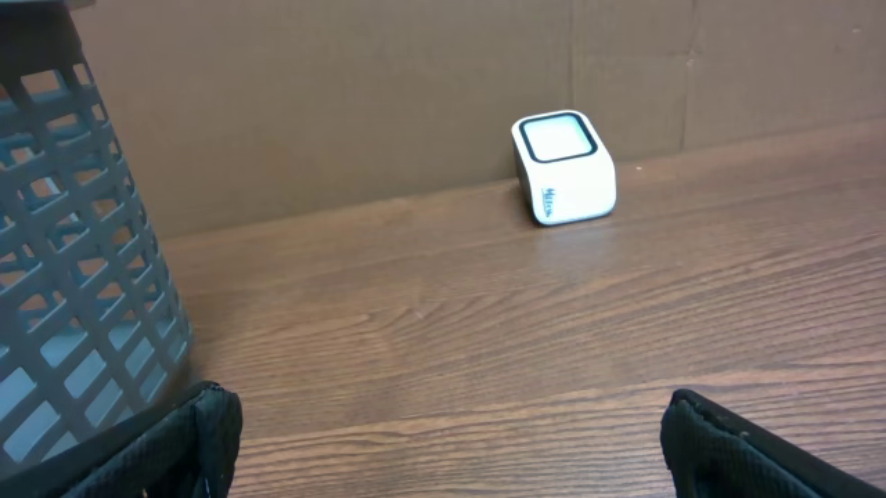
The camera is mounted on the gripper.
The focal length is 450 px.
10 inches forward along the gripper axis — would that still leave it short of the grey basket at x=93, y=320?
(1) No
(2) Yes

1

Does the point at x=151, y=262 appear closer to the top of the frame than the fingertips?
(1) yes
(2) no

1

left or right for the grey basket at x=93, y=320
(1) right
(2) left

2

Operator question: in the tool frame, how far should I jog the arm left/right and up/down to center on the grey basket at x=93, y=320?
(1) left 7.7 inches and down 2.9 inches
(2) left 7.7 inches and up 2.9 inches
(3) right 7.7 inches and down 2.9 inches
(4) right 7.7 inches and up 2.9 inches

1

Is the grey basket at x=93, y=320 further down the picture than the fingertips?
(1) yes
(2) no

2

